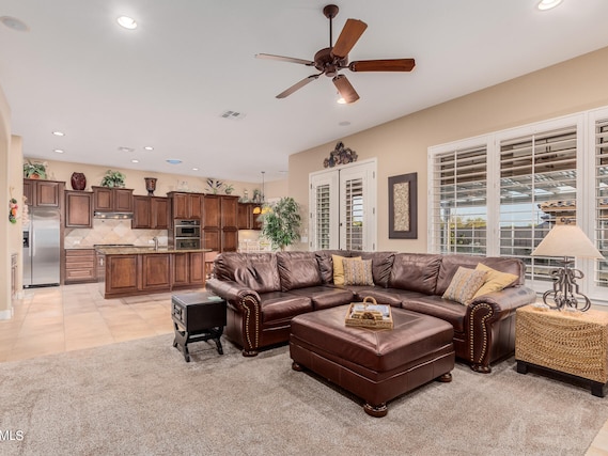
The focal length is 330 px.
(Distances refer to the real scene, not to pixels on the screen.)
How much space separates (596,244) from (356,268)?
2.57 meters

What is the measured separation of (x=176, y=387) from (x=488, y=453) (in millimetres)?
2205

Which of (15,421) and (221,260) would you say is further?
(221,260)

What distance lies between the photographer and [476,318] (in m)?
3.05

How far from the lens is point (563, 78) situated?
3612 mm

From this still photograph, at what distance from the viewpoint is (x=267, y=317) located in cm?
343

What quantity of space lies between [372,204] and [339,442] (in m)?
4.09

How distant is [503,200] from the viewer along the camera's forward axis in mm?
4081

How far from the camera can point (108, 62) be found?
332cm

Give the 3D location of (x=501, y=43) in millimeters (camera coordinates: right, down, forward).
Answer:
(1846, -1732, 3180)

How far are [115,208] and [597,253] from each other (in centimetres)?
906

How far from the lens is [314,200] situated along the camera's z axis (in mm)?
6761

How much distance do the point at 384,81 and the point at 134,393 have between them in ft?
13.1

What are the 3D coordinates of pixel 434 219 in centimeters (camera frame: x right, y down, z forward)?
(184, -12, 478)

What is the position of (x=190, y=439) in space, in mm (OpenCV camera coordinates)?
(-692, 1288, 1986)

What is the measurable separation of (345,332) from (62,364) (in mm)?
2694

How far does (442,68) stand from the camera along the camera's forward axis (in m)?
3.63

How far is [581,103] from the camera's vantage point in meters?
3.50

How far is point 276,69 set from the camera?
3.56 metres

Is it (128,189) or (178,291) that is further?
(128,189)

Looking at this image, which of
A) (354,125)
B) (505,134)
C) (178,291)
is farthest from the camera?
(178,291)

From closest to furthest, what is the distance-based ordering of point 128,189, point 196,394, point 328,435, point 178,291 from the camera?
point 328,435, point 196,394, point 178,291, point 128,189

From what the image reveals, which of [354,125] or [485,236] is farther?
[354,125]
